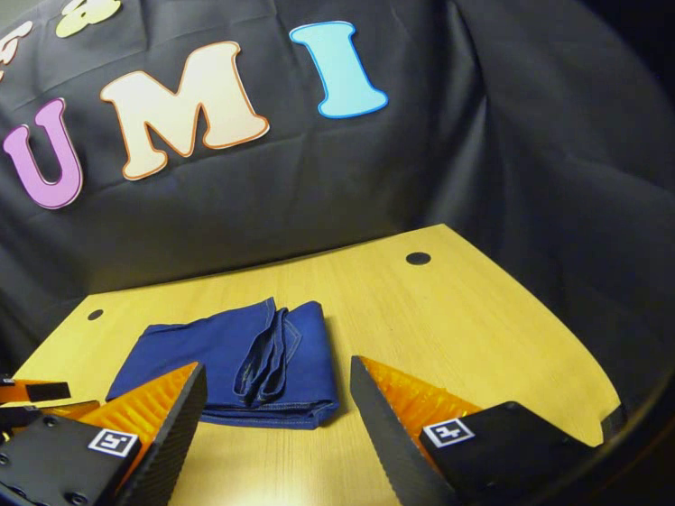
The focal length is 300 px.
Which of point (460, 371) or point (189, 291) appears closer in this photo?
point (460, 371)

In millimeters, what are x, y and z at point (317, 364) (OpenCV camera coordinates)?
(-20, 165, 353)

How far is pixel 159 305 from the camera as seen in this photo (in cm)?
57.0

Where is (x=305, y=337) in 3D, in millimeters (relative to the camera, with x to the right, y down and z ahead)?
(-42, 139, 401)

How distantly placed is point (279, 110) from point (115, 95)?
1.348ft

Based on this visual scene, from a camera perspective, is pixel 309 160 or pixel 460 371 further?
pixel 309 160

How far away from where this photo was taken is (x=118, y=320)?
52.4 cm

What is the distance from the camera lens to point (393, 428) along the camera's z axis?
0.295 ft

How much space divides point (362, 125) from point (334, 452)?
0.67 meters

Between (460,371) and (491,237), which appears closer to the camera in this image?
(460,371)

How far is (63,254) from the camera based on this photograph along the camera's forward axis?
53.0cm

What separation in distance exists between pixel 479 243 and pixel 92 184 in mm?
1078

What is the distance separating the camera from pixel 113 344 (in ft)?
1.48

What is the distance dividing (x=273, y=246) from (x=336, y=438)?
499 millimetres

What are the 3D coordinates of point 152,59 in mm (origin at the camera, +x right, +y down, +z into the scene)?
(-398, -526, 426)

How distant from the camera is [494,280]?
0.50 m

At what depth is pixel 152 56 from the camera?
1.384 ft

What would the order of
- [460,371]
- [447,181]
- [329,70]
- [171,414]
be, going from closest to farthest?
[171,414], [460,371], [329,70], [447,181]

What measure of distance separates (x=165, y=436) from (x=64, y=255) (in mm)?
826

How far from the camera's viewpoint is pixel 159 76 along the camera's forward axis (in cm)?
45.0

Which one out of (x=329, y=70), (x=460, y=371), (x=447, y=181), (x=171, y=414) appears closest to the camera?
(x=171, y=414)

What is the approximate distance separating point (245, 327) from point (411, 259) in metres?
0.39

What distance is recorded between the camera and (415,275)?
573 mm
